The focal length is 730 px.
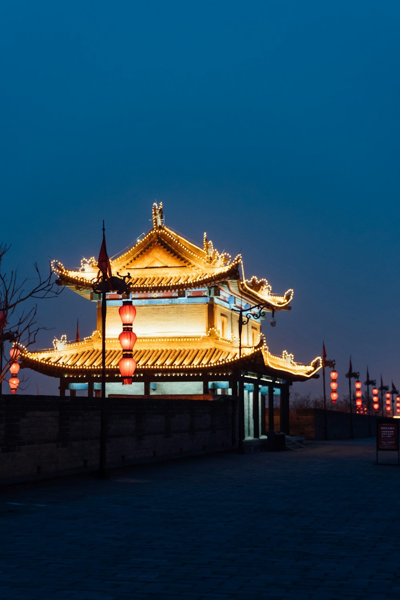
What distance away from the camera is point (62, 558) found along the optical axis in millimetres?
8523

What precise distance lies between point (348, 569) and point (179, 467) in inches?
594

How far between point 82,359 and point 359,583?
34.1 metres

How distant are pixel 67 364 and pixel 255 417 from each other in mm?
10915

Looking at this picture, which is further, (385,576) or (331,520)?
(331,520)

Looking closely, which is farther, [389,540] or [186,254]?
[186,254]

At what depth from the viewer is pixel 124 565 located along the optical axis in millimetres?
8195

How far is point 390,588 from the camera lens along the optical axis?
7.19m

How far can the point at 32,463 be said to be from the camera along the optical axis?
1747 cm

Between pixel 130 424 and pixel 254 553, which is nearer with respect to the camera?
pixel 254 553

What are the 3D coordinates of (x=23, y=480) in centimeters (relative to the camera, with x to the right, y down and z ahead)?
(-384, 393, 1598)

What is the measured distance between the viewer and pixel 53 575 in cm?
762

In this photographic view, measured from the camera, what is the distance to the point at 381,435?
1029 inches

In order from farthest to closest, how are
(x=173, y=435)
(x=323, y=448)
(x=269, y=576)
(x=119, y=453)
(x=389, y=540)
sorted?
1. (x=323, y=448)
2. (x=173, y=435)
3. (x=119, y=453)
4. (x=389, y=540)
5. (x=269, y=576)

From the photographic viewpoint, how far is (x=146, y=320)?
137 ft

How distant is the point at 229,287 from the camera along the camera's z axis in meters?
41.8

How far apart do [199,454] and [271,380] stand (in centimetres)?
1730

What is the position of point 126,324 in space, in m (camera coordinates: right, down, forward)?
(-3.06, 1.02, 30.55)

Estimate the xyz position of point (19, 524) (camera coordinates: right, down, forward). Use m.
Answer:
(-2.69, 3.34, 10.92)

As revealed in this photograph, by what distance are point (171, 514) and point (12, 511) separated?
2.67 metres

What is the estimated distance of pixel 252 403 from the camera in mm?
42562

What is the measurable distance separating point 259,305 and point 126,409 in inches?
409

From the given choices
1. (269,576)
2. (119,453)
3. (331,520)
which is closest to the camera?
(269,576)
